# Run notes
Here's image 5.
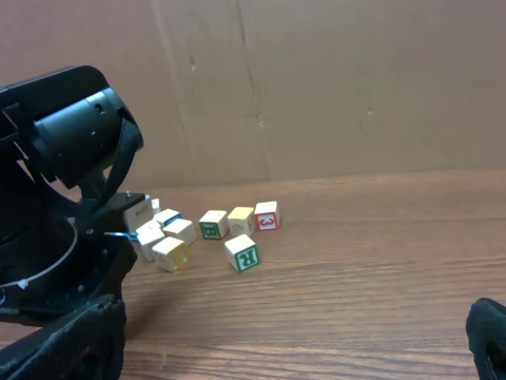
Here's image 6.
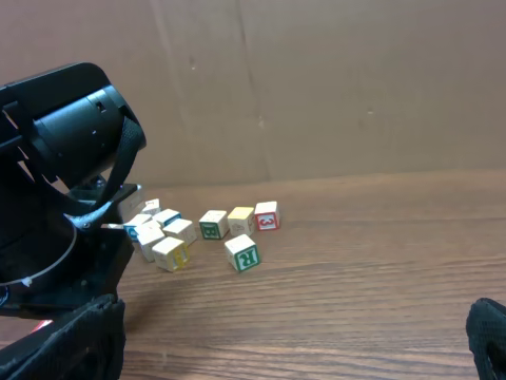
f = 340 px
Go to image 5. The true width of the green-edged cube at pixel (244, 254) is 3.4 centimetres.
